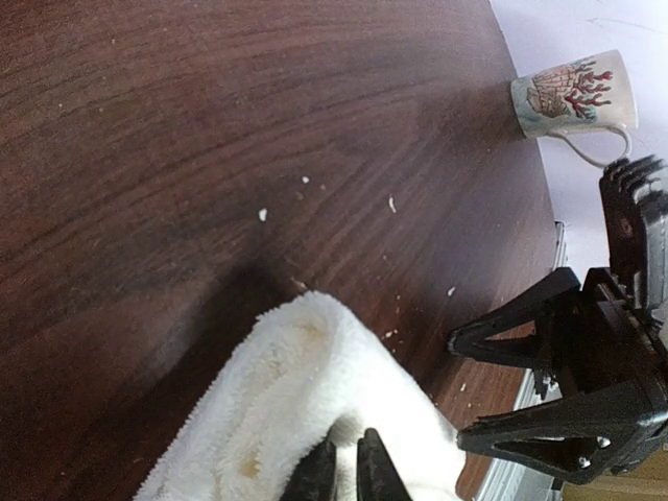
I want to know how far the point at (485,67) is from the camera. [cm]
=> About 27.7 cm.
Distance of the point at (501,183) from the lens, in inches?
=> I'd estimate 10.6 in.
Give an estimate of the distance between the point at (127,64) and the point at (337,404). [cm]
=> Somewhere around 10.4 cm.
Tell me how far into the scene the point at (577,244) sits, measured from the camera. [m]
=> I'd estimate 0.537 m.
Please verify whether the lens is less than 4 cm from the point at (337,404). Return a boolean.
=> False
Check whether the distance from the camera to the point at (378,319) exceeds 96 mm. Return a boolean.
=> True
